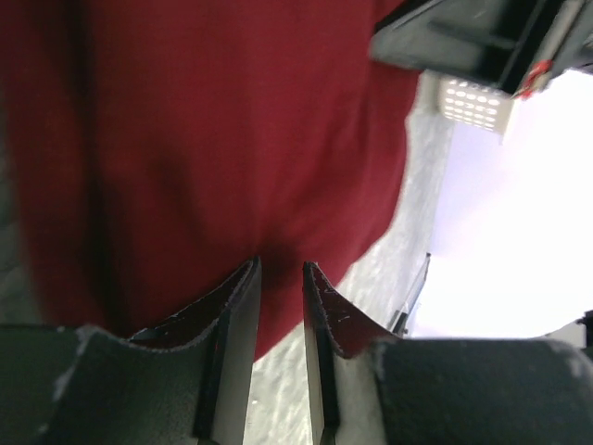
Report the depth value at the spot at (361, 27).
178 mm
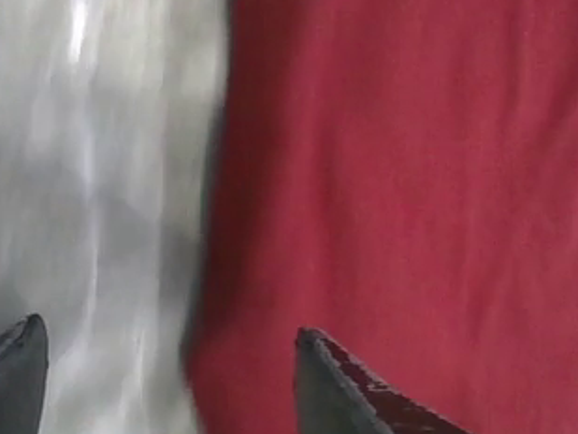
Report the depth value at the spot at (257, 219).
169 mm
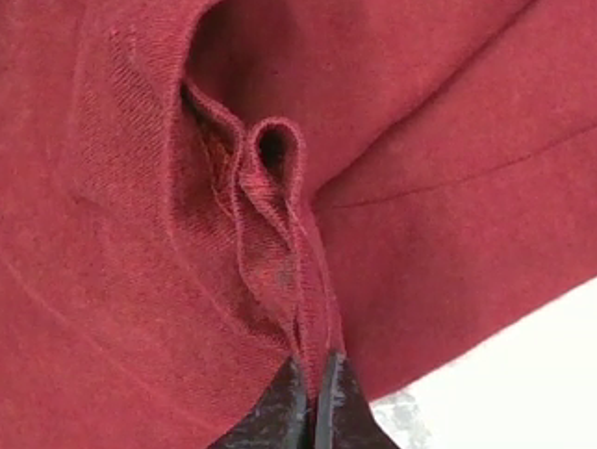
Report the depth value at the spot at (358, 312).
214 mm
